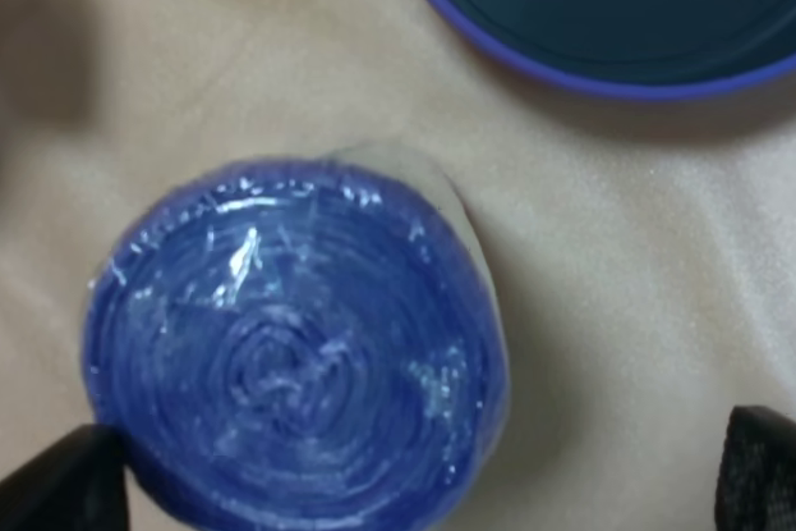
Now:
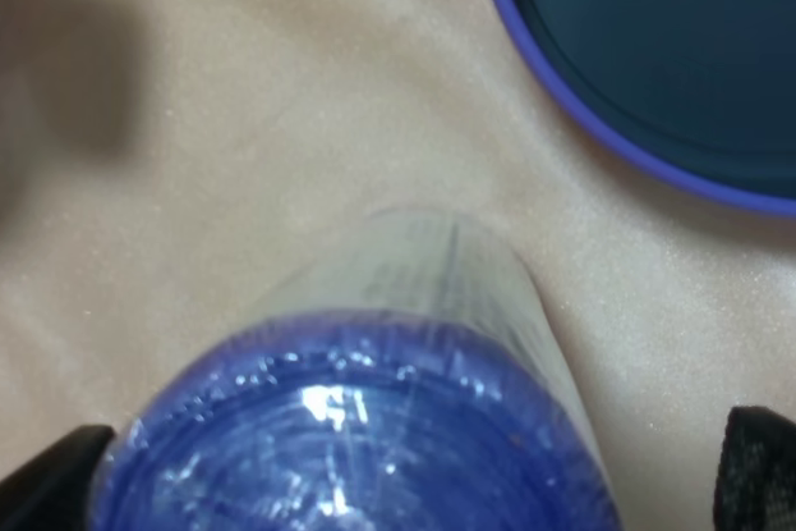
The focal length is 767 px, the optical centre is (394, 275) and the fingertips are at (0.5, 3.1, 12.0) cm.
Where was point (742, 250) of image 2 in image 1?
[637, 148]
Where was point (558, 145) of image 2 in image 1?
[467, 73]
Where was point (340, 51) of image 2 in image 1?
[267, 12]
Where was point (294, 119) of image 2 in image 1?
[233, 77]
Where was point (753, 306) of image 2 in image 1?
[652, 196]
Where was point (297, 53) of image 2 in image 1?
[229, 17]
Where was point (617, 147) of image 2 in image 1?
[506, 58]
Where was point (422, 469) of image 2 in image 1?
[329, 267]
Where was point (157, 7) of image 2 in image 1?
out of view
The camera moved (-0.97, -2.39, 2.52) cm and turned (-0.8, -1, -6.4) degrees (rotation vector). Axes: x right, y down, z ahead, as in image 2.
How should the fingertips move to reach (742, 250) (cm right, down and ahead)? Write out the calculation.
Match in image 1: (637, 148)
Lens distortion: small
With the camera's turn undone = (637, 148) rotated by (0.8, 1, 6.4) degrees = (666, 165)
Disparity in y = 165 − 250 = -85 px
Pixels from centre = 165 − 275 = -110 px
Depth = (focal length × move down − pixels from centre × move ahead) / disparity = (767 × (-2.39) − (-110) × 2.52) / (-85) = (-1833.13 − (-277.2)) / (-85) = -1555.93 / (-85) = 18.3 cm
Right of the camera = (x − centre x) × depth / focal length = (742 − 394) × 18.3 / 767 = 8.3 cm
Down from the camera = (y − centre y) × depth / focal length = (250 − 275) × 18.3 / 767 = -0.6 cm
Offset = (right, down, depth) − fingertips = (8.3, -0.6, 18.3) − (0.5, 3.1, 12.0) = (7.8, -3.7, 6.3) cm
Would closing now pinch that exact spot? no
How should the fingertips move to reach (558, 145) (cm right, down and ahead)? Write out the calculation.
Match in image 1: (467, 73)
Lens distortion: small
With the camera's turn undone = (467, 73) rotated by (0.8, 1, 6.4) degrees = (504, 71)
Disparity in y = 71 − 145 = -74 px
Pixels from centre = 71 − 275 = -204 px
Depth = (focal length × move down − pixels from centre × move ahead) / disparity = (767 × (-2.39) − (-204) × 2.52) / (-74) = (-1833.13 − (-514.08)) / (-74) = -1319.05 / (-74) = 17.8 cm
Right of the camera = (x − centre x) × depth / focal length = (558 − 394) × 17.8 / 767 = 3.8 cm
Down from the camera = (y − centre y) × depth / focal length = (145 − 275) × 17.8 / 767 = -3.0 cm
Offset = (right, down, depth) − fingertips = (3.8, -3.0, 17.8) − (0.5, 3.1, 12.0) = (3.3, -6.1, 5.8) cm
Would closing now pinch that exact spot? no
